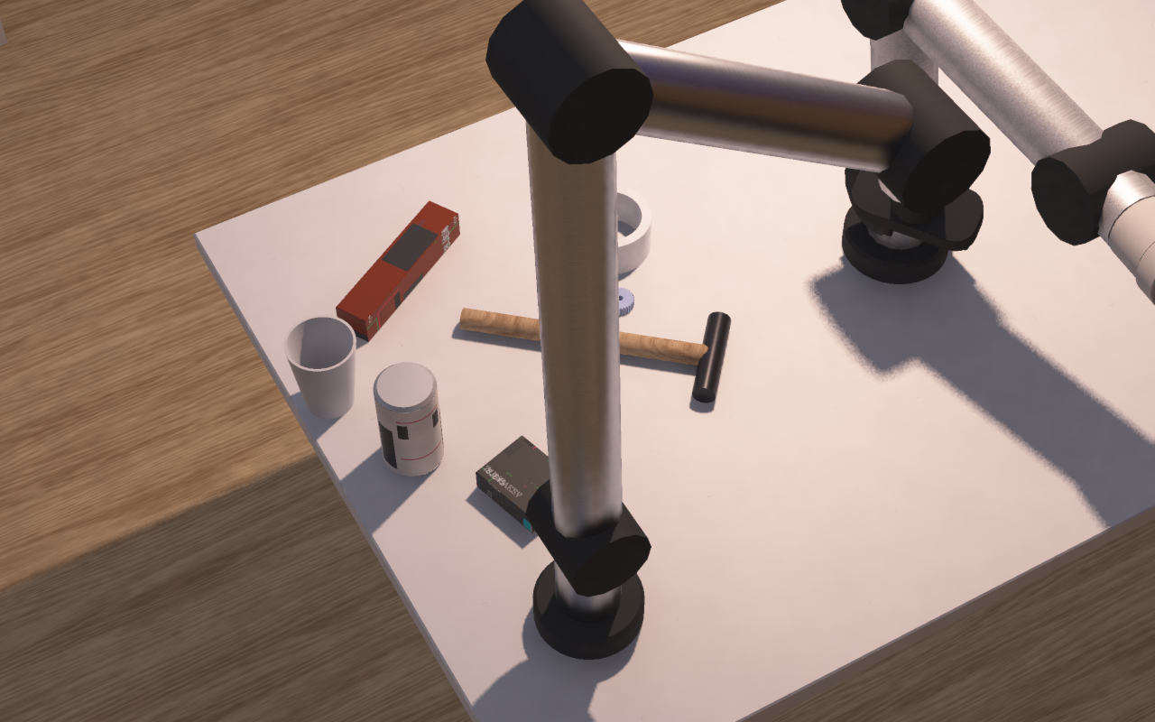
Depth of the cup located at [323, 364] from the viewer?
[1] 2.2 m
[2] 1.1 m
1
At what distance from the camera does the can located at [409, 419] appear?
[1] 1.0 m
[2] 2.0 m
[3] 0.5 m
2
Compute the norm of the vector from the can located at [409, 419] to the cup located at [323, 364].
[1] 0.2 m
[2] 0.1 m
1
